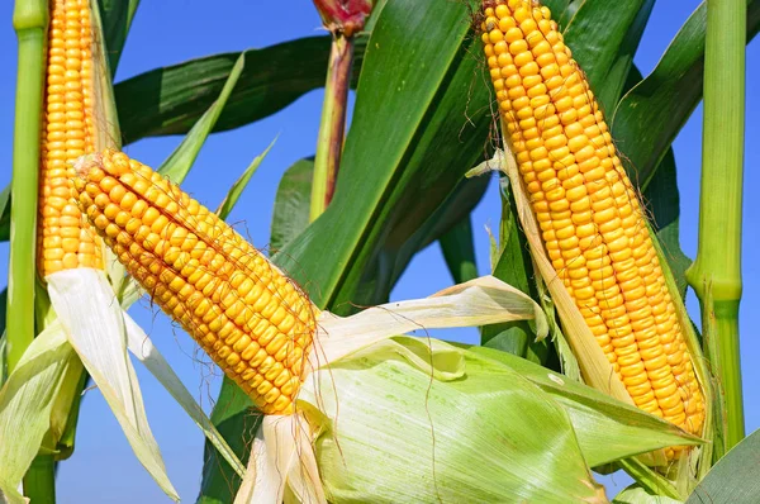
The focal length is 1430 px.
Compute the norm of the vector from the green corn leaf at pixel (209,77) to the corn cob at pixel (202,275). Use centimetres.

35.4 cm

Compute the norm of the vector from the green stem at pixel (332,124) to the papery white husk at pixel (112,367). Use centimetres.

21.8 cm

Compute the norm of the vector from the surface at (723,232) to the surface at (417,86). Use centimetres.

18.8 cm

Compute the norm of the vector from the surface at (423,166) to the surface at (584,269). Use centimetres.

13.6 cm

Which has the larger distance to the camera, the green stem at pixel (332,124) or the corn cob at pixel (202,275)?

the green stem

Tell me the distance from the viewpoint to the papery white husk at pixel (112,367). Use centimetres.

72.4 cm

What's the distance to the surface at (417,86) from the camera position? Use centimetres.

77.2 cm

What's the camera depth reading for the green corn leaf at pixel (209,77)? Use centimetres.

95.8 cm

